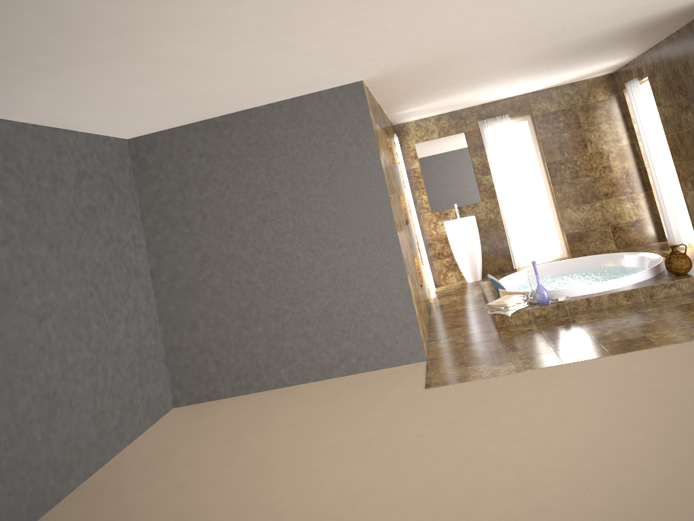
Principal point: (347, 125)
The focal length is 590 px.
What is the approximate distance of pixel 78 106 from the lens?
411cm

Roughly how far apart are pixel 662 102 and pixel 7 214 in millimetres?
7010

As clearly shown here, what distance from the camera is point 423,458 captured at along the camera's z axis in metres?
3.17

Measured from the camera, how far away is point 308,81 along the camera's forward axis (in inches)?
194

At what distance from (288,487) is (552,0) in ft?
11.4

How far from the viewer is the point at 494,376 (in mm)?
4231

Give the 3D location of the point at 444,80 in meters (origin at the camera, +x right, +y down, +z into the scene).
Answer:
(1.04, -0.48, 6.25)

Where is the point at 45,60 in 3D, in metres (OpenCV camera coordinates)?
(-1.60, -0.35, 3.10)

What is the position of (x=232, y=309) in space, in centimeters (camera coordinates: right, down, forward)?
(-103, 166, 529)

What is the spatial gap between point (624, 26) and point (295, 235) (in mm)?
3645

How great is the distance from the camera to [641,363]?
3853 millimetres

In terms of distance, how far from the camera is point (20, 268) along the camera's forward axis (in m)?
3.84

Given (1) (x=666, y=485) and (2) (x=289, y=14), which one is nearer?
(1) (x=666, y=485)

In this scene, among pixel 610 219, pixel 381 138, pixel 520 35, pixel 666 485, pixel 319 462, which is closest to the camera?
pixel 666 485

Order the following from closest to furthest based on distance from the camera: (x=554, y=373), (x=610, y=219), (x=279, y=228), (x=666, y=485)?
(x=666, y=485) → (x=554, y=373) → (x=279, y=228) → (x=610, y=219)

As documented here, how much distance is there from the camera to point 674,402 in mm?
3177

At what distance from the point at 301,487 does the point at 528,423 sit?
4.31ft

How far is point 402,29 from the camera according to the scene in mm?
4003

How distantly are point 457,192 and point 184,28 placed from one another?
21.1 ft

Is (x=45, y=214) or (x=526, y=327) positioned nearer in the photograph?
(x=45, y=214)

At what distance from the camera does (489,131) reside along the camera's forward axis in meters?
8.85

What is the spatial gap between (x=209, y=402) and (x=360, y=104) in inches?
117
